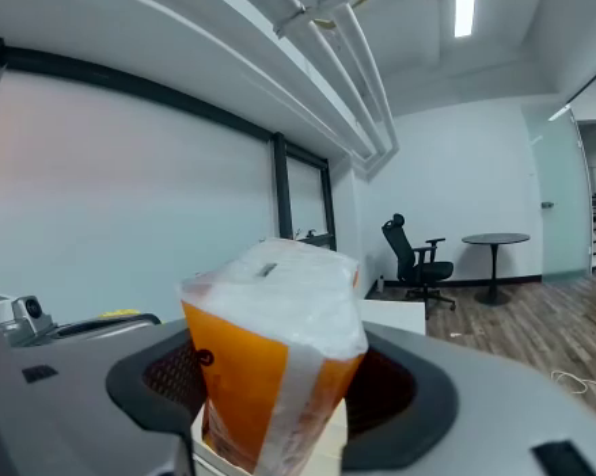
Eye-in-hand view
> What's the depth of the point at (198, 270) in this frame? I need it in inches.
39.7 inches
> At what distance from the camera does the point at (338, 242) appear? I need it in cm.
231.3 centimetres
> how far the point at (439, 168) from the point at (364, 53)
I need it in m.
2.305 metres
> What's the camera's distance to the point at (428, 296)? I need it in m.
2.267 metres
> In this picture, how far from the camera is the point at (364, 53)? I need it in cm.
91.4 centimetres
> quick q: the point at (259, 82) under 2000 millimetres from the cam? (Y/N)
Y
